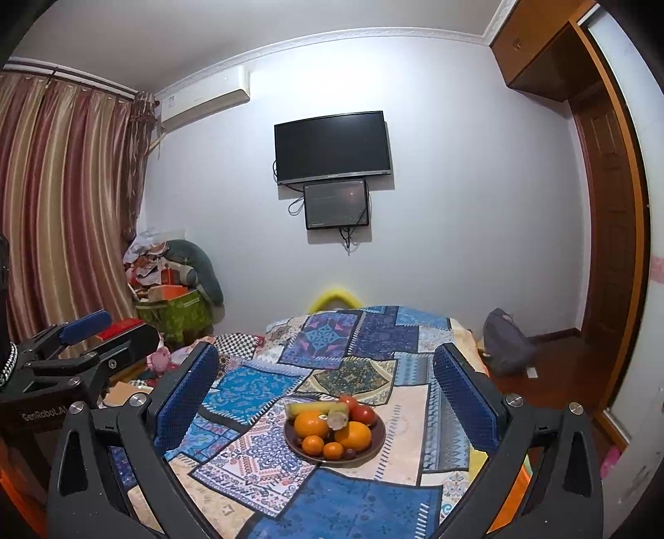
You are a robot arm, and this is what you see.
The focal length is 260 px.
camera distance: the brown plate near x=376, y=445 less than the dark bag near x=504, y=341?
yes
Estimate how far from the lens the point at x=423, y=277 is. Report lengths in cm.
158.9 cm from the camera.
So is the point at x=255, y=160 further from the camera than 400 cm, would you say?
no
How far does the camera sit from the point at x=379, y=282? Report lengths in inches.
It's about 64.9 in away.
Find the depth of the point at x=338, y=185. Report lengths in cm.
It's 150.4 cm away.
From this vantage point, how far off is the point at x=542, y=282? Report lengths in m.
Approximately 1.413 m.
